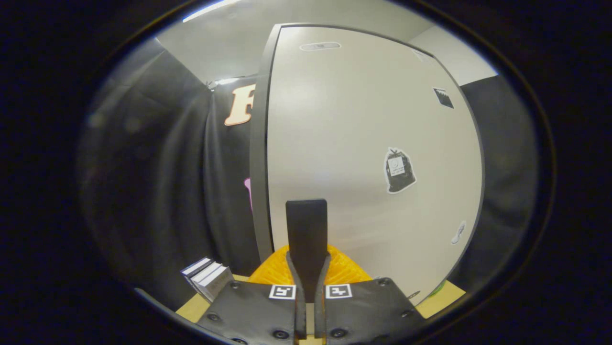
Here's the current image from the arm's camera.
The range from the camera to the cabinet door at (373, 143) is 14 cm.
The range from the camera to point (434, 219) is 14 cm.
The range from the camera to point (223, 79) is 69 cm.
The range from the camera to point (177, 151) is 53 cm.
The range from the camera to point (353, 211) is 14 cm.
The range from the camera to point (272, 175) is 14 cm.
